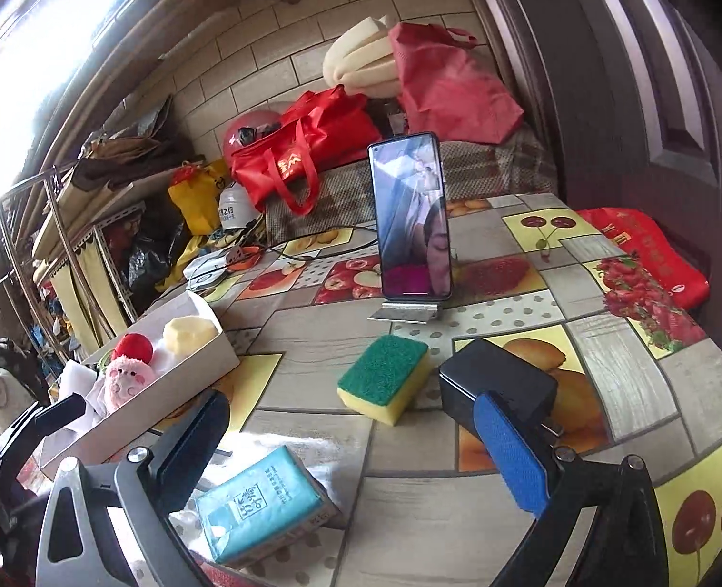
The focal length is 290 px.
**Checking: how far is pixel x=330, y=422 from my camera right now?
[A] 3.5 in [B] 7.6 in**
[B]

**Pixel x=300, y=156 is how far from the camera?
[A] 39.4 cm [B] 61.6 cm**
[B]

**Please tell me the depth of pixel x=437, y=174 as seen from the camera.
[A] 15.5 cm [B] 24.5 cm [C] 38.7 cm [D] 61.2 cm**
[B]

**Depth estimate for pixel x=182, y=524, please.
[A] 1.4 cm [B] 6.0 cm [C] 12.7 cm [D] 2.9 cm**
[C]

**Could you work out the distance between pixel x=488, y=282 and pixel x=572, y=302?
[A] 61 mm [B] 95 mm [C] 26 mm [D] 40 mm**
[B]

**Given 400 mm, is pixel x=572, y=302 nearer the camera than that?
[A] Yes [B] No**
[A]

